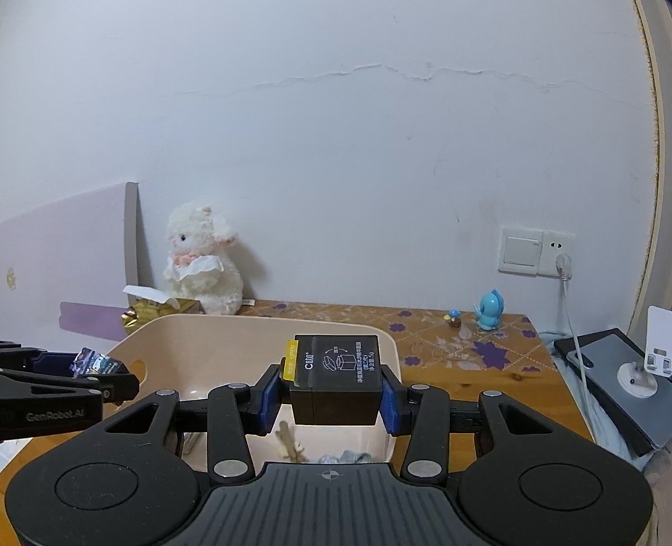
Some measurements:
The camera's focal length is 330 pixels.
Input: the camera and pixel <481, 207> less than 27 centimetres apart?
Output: No
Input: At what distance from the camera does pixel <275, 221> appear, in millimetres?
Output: It's roughly 627 millimetres from the lens.
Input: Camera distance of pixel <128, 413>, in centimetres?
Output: It's about 7.1 centimetres away.
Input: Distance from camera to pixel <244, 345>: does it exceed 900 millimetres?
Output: No
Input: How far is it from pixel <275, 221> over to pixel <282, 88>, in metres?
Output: Looks like 0.260 metres.
